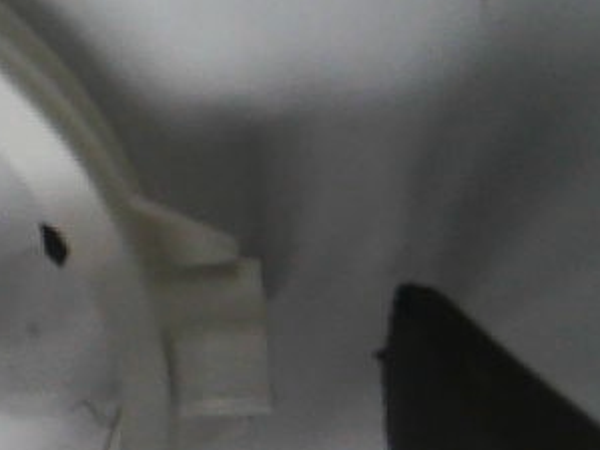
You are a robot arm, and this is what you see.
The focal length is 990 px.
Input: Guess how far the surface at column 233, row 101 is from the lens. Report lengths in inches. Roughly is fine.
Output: 5
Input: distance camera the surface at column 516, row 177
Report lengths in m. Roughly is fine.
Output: 0.13
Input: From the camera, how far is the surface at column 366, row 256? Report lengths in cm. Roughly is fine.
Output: 14
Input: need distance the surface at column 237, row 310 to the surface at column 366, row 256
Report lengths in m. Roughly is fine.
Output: 0.02
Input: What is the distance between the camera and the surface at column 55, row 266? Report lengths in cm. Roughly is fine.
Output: 13
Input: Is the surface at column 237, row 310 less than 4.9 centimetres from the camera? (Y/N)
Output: N.
